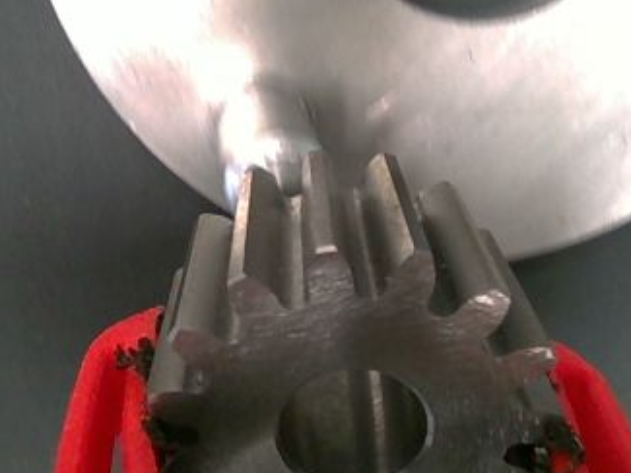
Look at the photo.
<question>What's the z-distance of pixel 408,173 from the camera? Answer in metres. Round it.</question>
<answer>0.13</answer>
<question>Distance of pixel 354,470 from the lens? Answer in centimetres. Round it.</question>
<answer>8</answer>
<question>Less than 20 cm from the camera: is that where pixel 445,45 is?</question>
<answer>Yes</answer>
